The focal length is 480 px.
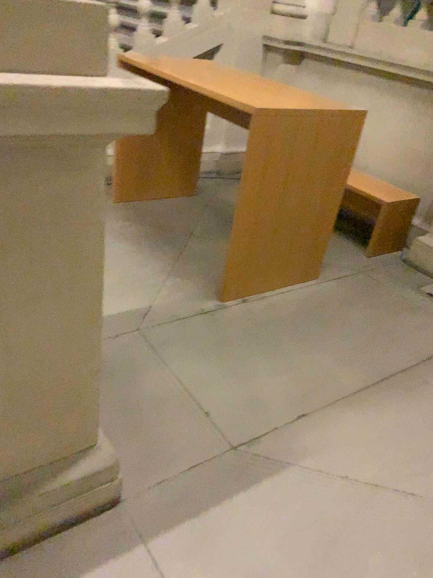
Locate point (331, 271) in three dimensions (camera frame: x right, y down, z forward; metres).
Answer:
(0.81, -0.08, 3.35)

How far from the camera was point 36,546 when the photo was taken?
1448 mm

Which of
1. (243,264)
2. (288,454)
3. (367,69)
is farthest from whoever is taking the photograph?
(367,69)

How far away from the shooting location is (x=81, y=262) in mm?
1164

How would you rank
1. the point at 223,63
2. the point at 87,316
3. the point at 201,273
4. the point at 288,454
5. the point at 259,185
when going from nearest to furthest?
1. the point at 87,316
2. the point at 288,454
3. the point at 259,185
4. the point at 201,273
5. the point at 223,63

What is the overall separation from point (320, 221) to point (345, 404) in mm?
1195

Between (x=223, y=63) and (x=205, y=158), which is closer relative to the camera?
(x=223, y=63)

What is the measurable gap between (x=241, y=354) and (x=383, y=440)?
29.8 inches

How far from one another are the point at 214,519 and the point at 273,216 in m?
1.62

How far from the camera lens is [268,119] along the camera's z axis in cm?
233

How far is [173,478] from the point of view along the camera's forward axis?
1.73 metres

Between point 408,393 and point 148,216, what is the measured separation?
2274 millimetres

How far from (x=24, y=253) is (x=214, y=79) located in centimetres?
245

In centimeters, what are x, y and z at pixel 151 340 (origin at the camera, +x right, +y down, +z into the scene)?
(-32, 29, 238)

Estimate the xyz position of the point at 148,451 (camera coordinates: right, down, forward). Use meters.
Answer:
(-0.25, 0.64, 1.81)

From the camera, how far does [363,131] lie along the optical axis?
4.07 m

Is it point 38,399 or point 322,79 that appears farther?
point 322,79

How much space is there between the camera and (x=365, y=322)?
2818 mm

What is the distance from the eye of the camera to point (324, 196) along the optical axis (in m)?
2.87

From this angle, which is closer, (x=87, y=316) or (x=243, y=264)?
(x=87, y=316)

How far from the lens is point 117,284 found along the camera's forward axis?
2791 millimetres

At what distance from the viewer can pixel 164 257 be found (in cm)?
317

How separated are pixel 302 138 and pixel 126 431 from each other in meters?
1.69
